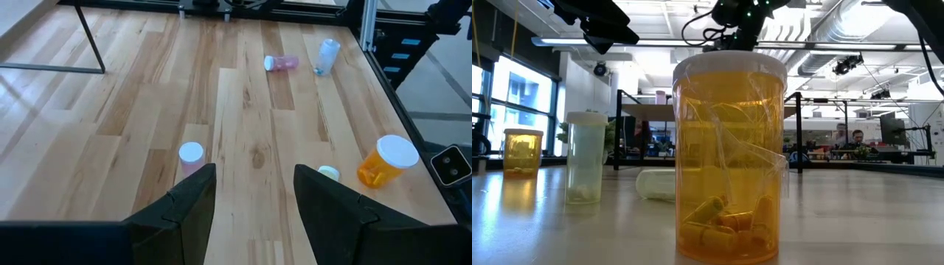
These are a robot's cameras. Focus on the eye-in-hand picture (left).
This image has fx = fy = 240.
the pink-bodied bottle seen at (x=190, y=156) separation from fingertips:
16.1 centimeters
